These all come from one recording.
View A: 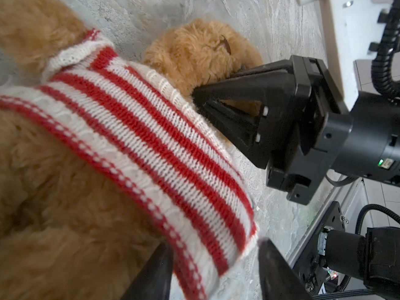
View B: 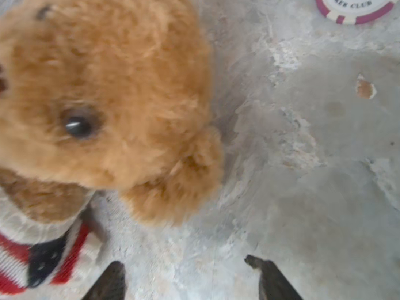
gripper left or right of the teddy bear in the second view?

right

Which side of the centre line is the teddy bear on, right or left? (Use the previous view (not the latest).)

left

